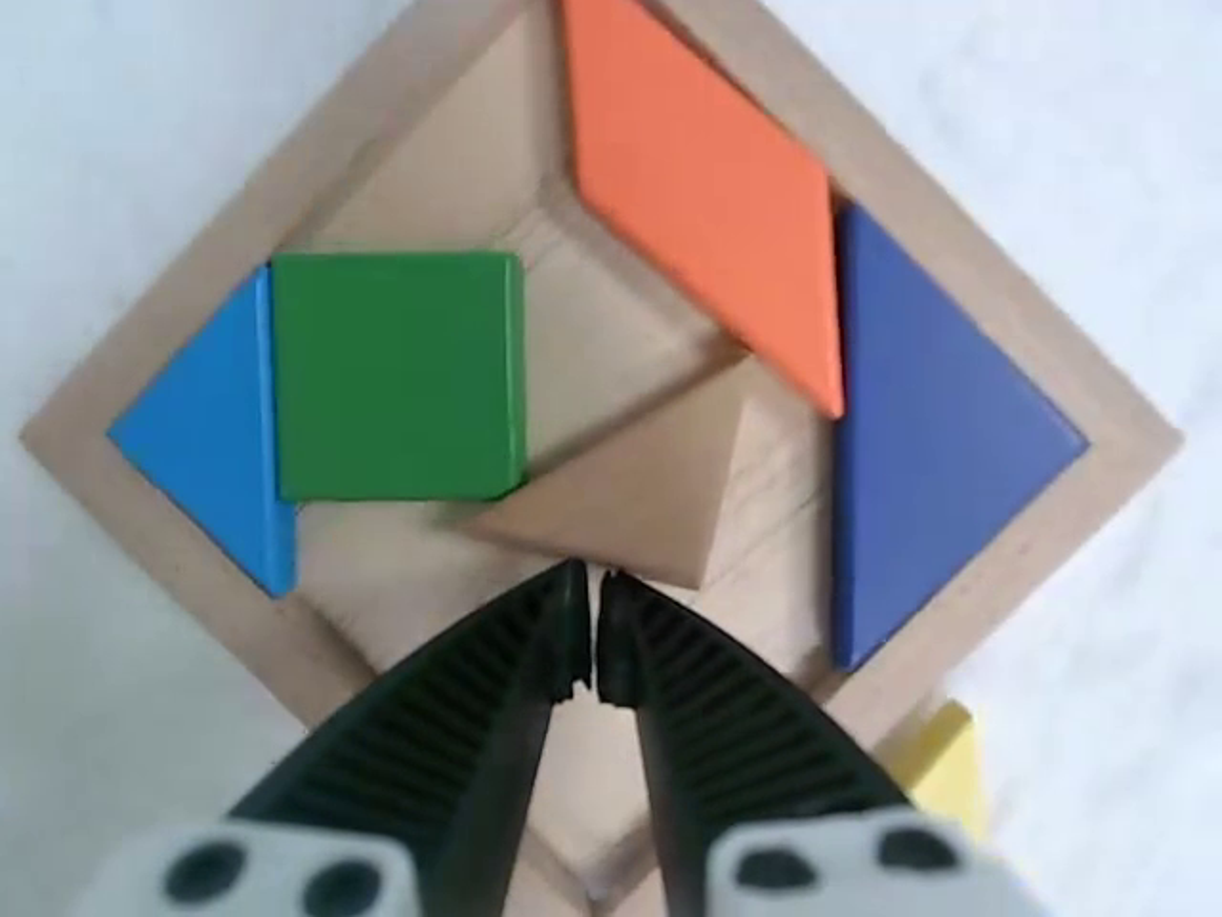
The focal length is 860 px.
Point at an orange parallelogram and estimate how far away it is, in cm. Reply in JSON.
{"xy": [707, 191], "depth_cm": 13.0}
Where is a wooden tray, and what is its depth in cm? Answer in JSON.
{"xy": [193, 308], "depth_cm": 13.3}
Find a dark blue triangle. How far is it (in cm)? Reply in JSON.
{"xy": [936, 430], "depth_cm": 13.2}
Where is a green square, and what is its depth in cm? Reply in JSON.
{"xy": [398, 375], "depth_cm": 13.1}
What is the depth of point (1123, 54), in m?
0.126
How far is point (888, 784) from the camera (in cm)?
8.4
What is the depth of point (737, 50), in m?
0.129
